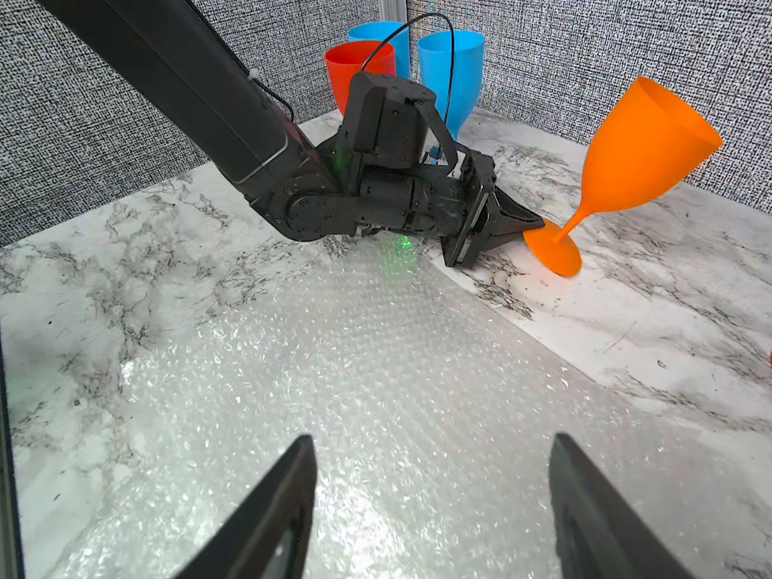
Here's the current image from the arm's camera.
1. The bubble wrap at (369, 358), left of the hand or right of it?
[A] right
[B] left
B
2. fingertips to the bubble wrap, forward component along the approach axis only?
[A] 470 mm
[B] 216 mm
B
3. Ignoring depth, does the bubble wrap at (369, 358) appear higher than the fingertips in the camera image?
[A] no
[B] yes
B
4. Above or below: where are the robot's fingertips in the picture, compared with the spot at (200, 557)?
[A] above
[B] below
A
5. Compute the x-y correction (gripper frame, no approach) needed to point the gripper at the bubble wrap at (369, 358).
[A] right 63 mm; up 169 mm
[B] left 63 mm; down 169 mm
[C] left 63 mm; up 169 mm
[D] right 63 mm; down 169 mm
B
